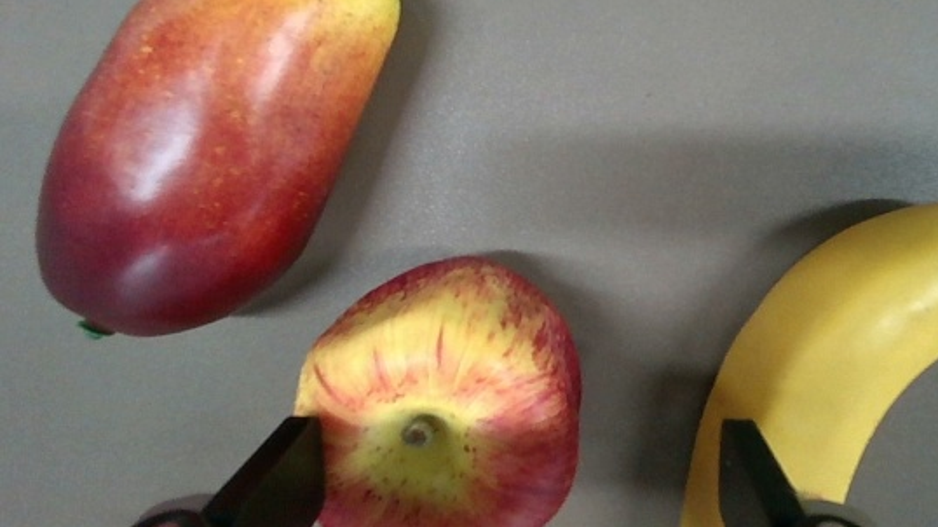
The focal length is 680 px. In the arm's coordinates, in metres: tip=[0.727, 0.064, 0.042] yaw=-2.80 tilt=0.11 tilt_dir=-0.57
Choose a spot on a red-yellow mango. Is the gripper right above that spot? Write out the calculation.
Red-yellow mango: at (210, 124)
Going straight down, the gripper lands at: (521, 456)
Offset right in the picture ≈ -0.070 m
Offset up in the picture ≈ 0.082 m
Picture right, in the arm's axes = (cos(yaw), sin(yaw)) = (cos(-2.80), sin(-2.80)) = (-0.942, -0.335)
Picture up, in the arm's axes = (-sin(yaw), cos(yaw)) = (0.335, -0.942)
Move = offset right × picture right + offset up × picture up = -0.070 × (-0.942, -0.335) + 0.082 × (0.335, -0.942) = (0.093, -0.054) m
Target = tip + move = (0.727, 0.064) + (0.093, -0.054) = (0.820, 0.010) m
Distance to move = √(0.093² + (-0.054)²) = 0.108 m
Lined up (within 0.02 m)? 0.108 ≥ 0.02, so no
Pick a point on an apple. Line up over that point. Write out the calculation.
Apple: at (445, 417)
Going straight down, the gripper lands at: (521, 456)
Offset right in the picture ≈ -0.014 m
Offset up in the picture ≈ 0.015 m
Picture right, in the arm's axes = (cos(yaw), sin(yaw)) = (cos(-2.80), sin(-2.80)) = (-0.942, -0.335)
Picture up, in the arm's axes = (-sin(yaw), cos(yaw)) = (0.335, -0.942)
Move = offset right × picture right + offset up × picture up = -0.014 × (-0.942, -0.335) + 0.015 × (0.335, -0.942) = (0.018, -0.009) m
Target = tip + move = (0.727, 0.064) + (0.018, -0.009) = (0.745, 0.055) m
Distance to move = √(0.018² + (-0.009)²) = 0.02012 m
Already lined up (within 0.02 m)? 0.02012 ≥ 0.02, so no
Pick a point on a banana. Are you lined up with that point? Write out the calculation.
Banana: at (855, 369)
Going straight down, the gripper lands at: (521, 456)
Offset right in the picture ≈ 0.081 m
Offset up in the picture ≈ 0.020 m
Picture right, in the arm's axes = (cos(yaw), sin(yaw)) = (cos(-2.80), sin(-2.80)) = (-0.942, -0.335)
Picture up, in the arm's axes = (-sin(yaw), cos(yaw)) = (0.335, -0.942)
Move = offset right × picture right + offset up × picture up = 0.081 × (-0.942, -0.335) + 0.020 × (0.335, -0.942) = (-0.070, -0.046) m
Target = tip + move = (0.727, 0.064) + (-0.070, -0.046) = (0.657, 0.018) m
Distance to move = √((-0.070)² + (-0.046)²) = 0.084 m
Lined up (within 0.02 m)? 0.084 ≥ 0.02, so no
